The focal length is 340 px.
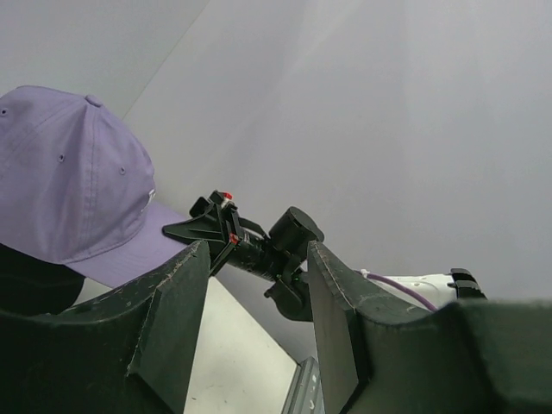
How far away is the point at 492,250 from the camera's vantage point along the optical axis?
2.176 ft

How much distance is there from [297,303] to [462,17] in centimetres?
58.4

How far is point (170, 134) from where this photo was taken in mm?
812

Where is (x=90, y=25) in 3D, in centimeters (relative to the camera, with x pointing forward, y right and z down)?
(57.0, -30.4, -31.5)

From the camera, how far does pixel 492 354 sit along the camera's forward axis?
31mm

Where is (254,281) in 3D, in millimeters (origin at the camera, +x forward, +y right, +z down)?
(814, -37, 171)

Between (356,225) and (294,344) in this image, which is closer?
(356,225)

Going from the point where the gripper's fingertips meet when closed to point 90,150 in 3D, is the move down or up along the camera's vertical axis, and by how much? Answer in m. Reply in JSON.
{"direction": "up", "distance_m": 0.071}

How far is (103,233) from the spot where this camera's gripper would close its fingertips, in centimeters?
24.7

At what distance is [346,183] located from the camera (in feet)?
2.354

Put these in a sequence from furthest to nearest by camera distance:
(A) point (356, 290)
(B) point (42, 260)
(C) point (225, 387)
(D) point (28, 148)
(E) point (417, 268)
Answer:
(E) point (417, 268)
(C) point (225, 387)
(B) point (42, 260)
(D) point (28, 148)
(A) point (356, 290)

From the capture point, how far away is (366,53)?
658mm

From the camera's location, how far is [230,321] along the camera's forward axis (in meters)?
0.717

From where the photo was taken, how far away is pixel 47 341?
47mm

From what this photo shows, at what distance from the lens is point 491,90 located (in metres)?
0.614

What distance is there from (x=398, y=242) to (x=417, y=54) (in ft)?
1.216

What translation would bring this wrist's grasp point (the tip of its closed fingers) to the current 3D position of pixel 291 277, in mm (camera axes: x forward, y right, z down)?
(355, 37, 83)

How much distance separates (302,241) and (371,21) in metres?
0.463

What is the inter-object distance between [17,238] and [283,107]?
55.9cm

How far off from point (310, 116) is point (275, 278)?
0.367 meters

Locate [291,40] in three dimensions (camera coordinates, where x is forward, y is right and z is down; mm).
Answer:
(694, 46, -349)

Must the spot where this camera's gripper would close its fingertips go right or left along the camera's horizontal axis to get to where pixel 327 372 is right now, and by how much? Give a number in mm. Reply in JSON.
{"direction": "right", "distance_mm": 22}

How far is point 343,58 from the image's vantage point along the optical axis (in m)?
0.672

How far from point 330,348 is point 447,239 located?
26.99 inches

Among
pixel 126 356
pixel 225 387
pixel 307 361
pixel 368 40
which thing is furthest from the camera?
pixel 307 361

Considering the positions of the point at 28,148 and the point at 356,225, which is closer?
the point at 28,148

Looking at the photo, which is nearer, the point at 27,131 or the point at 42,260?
the point at 27,131
